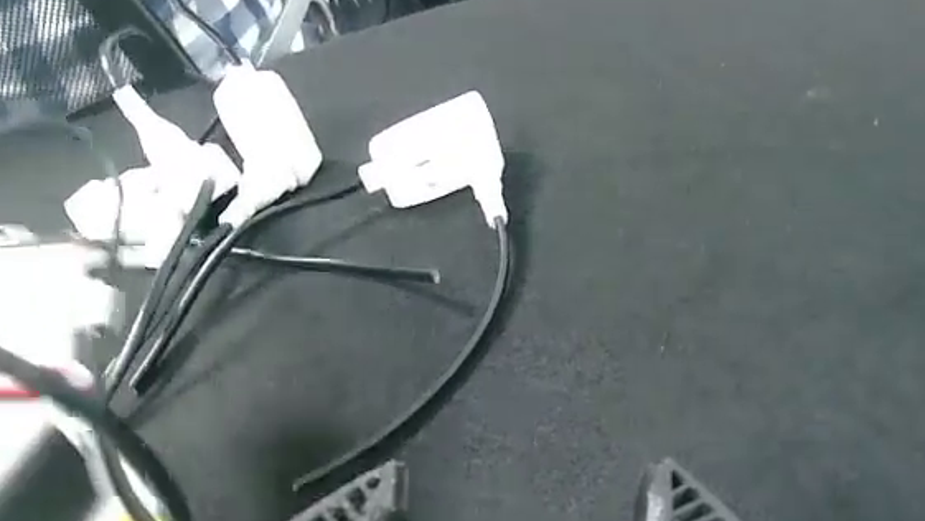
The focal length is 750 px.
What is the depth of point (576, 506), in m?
0.204
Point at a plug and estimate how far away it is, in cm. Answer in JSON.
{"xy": [437, 149], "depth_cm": 27.8}
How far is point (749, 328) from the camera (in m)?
0.219
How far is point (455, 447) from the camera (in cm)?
22.6
